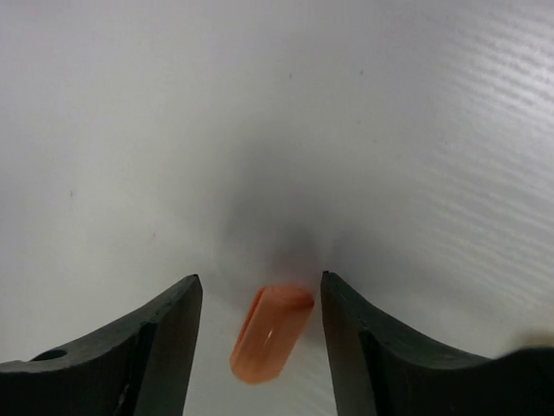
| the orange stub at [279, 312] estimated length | 1.6 inches |
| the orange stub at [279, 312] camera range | 5.6 inches |
